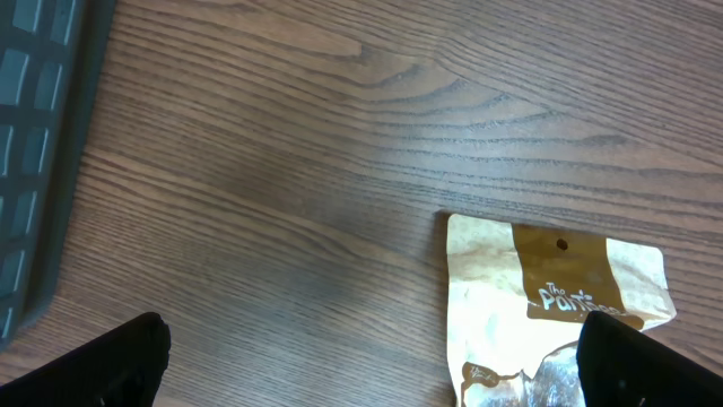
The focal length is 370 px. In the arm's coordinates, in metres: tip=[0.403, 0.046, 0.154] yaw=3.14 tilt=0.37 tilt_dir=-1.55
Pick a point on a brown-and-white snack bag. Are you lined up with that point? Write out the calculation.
Brown-and-white snack bag: pixel (533, 275)
Going straight down, the gripper lands at: (364, 232)
Error right in the picture ~ 0.112 m
Error up in the picture ~ -0.025 m
Picture right, in the arm's axes = (cos(yaw), sin(yaw)) = (cos(3.14), sin(3.14)) = (-1.000, 0.002)
Picture up, in the arm's axes = (-sin(yaw), cos(yaw)) = (-0.002, -1.000)
Move = error right * picture right + error up * picture up = 0.112 * (-1.000, 0.002) + (-0.025) * (-0.002, -1.000) = (-0.112, 0.025) m
New position = tip + move = (0.403, 0.046) + (-0.112, 0.025) = (0.291, 0.071) m
Length of the move = sqrt((-0.112)**2 + 0.025**2) = 0.115 m
Lined up (within 0.02 m)? 0.115 >= 0.02, so no
